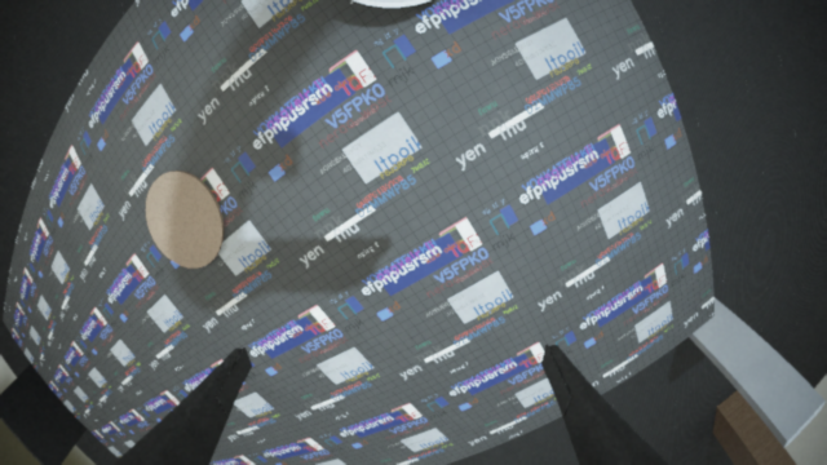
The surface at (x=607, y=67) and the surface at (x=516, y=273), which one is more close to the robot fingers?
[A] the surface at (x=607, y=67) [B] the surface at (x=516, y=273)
B

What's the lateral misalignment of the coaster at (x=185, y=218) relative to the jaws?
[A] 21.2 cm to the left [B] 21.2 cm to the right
A

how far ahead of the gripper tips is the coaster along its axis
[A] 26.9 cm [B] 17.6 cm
B

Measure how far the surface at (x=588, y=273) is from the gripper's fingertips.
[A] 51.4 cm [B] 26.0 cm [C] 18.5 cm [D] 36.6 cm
B

